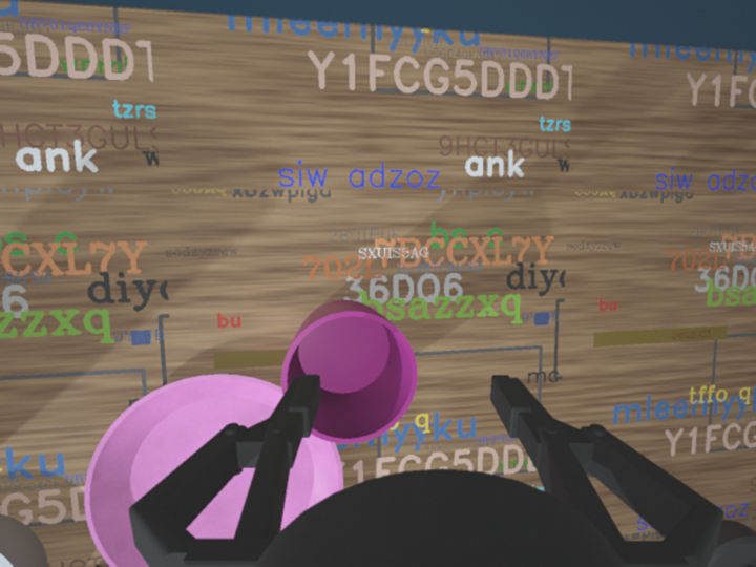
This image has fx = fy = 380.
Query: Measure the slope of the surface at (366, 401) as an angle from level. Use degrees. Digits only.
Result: 87
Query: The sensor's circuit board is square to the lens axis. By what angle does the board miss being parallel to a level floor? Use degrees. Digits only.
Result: 10
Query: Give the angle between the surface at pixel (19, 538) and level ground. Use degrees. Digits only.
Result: 83
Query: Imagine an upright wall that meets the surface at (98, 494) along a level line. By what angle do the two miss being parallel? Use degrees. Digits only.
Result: 50
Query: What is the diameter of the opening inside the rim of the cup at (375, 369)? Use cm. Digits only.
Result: 6.0
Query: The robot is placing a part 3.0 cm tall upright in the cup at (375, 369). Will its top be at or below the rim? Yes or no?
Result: yes
